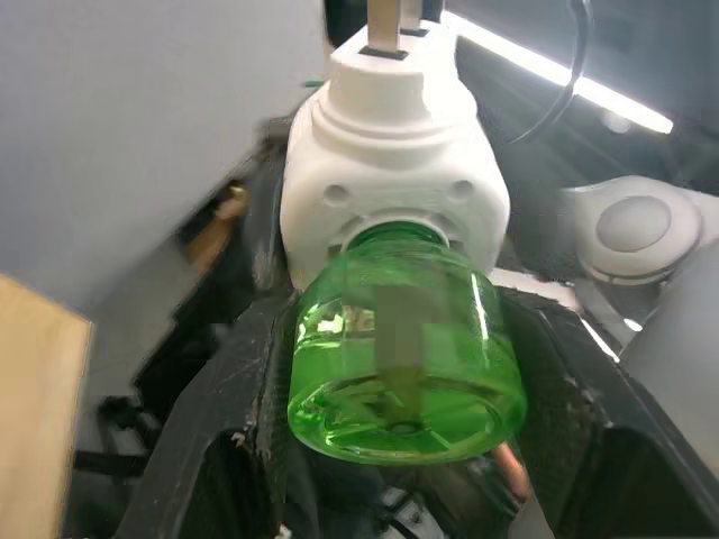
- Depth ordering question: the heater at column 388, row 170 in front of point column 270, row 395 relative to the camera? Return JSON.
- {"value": false}
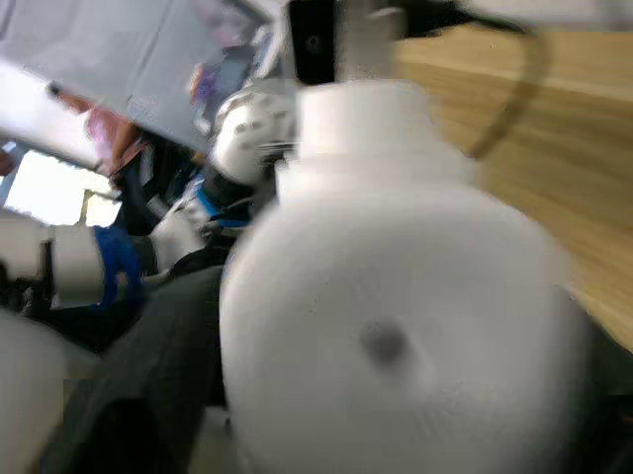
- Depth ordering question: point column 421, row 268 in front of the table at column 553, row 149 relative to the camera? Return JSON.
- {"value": true}
